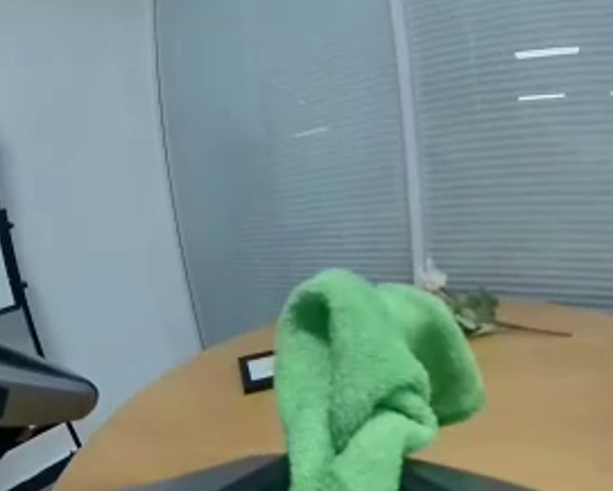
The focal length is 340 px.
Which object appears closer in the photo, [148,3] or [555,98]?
[555,98]

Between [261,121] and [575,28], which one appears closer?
[575,28]

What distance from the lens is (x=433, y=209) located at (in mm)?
848

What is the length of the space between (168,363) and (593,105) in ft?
6.333

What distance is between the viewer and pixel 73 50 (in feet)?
4.449

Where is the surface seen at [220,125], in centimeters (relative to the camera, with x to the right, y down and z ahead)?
(-32.3, -44.9, 125.8)

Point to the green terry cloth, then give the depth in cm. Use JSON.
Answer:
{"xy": [354, 455], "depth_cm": 8.0}

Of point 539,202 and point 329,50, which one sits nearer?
point 539,202

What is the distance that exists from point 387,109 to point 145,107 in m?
1.205

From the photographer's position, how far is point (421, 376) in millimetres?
93

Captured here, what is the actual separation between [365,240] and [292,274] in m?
0.301

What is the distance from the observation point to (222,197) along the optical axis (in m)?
1.304

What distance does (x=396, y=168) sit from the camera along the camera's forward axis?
35.10 inches

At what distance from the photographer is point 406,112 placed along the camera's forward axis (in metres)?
0.844

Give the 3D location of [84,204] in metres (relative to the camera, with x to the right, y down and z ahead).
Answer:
(-0.988, -0.198, 1.419)

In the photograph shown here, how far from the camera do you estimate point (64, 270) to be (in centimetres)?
135.1

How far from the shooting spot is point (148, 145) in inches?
60.53

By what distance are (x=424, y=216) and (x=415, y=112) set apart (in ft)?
0.893
